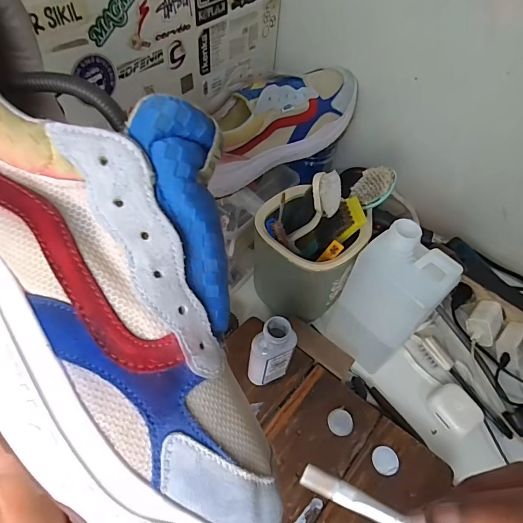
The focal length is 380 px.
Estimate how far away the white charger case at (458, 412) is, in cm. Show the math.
Endpoints: (436, 388), (472, 430)
Physical span ≈ 6.6 cm
Span in pixels = √((472 - 436)² + (430 - 388)²) = 55 px
Depth = focal length × physical span / span in pixels = 380 × 6.6 / 55 = 45.6 cm
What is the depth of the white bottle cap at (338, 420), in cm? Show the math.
Endpoints: (340, 407), (340, 437)
Physical span ≈ 3.2 cm
Span in pixels = 437 - 407 = 30 px
Depth = focal length × physical span / span in pixels = 380 × 3.2 / 30 = 40.5 cm
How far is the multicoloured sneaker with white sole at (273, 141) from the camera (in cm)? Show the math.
Endpoints: (215, 168), (356, 101)
Physical span ≈ 21.7 cm
Span in pixels = √((356 - 215)² + (168 - 101)²) = 156 px
Depth = focal length × physical span / span in pixels = 380 × 21.7 / 156 = 52.9 cm
